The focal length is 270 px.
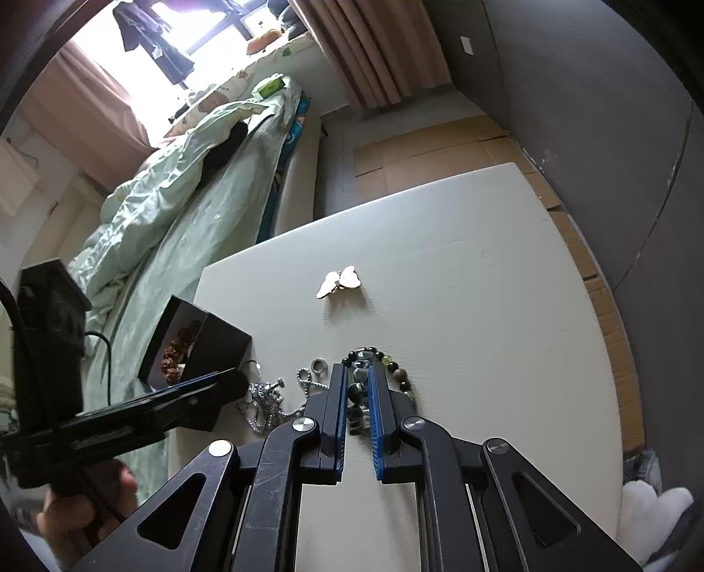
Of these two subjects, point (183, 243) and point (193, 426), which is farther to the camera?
point (183, 243)

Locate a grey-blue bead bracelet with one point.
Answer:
[357, 396]

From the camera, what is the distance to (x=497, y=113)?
2.608 feet

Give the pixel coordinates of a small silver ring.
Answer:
[318,366]

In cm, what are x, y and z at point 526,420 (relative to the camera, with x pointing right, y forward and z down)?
(10.4, 13.1, 7.2)

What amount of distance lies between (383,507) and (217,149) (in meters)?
0.810

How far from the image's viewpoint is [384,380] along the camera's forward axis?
103 mm

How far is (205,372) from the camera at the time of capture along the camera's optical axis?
0.217 m

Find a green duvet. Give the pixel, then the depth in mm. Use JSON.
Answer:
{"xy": [175, 211], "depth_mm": 564}

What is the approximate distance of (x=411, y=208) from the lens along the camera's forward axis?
0.804 ft

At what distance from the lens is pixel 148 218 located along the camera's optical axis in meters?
0.545

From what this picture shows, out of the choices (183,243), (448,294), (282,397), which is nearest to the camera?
(448,294)

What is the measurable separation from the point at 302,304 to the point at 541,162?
0.883 m

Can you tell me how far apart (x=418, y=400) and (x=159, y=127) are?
7.550 feet

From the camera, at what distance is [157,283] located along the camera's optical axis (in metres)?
0.450

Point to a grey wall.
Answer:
(616,110)

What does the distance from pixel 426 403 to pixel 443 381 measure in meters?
0.018

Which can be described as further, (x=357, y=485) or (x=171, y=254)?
(x=171, y=254)

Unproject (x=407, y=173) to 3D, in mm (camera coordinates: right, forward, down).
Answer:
(198, 933, -491)

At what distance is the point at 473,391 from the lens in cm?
15.6

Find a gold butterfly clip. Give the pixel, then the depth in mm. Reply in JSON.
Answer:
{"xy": [339, 281], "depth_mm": 233}

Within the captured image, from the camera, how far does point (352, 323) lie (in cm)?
21.9

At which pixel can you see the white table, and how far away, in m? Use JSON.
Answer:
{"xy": [484, 286], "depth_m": 0.182}
